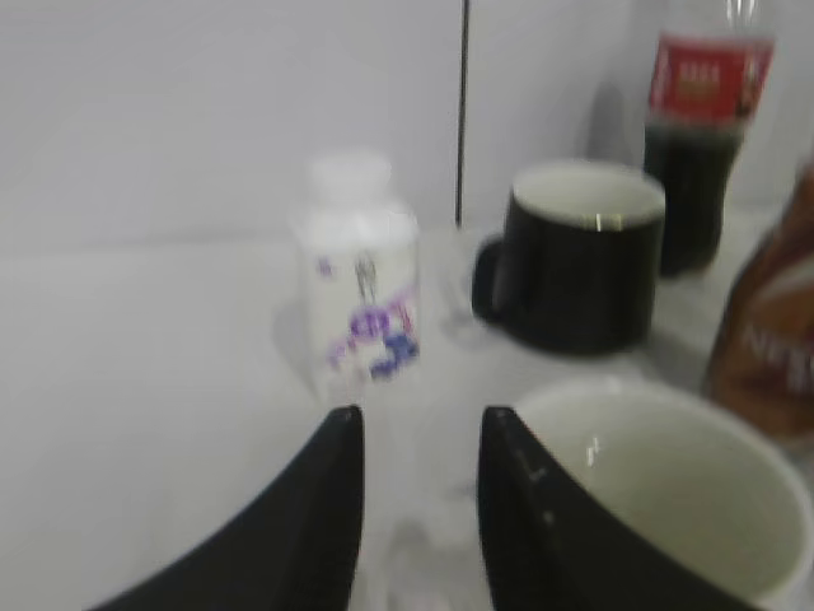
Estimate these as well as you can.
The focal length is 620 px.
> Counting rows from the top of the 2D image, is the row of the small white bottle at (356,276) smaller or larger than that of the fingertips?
smaller
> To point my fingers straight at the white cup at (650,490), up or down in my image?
down
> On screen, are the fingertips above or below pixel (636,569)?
above
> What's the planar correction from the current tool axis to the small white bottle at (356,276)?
2.6 cm to the left, 2.1 cm down
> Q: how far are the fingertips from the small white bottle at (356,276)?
16.5 cm
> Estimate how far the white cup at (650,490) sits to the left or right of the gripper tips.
7.5 cm to the right
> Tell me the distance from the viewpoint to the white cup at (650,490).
20.2 cm
